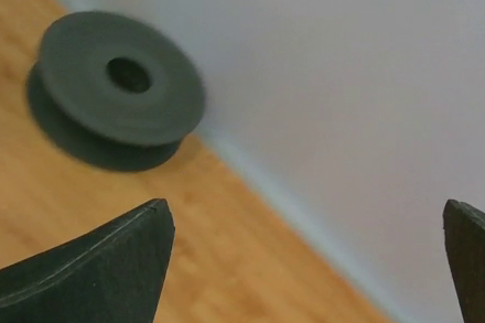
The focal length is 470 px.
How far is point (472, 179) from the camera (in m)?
0.58
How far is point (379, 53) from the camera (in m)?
0.55
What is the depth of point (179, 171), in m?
0.62
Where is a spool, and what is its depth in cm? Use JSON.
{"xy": [116, 95], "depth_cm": 55.5}
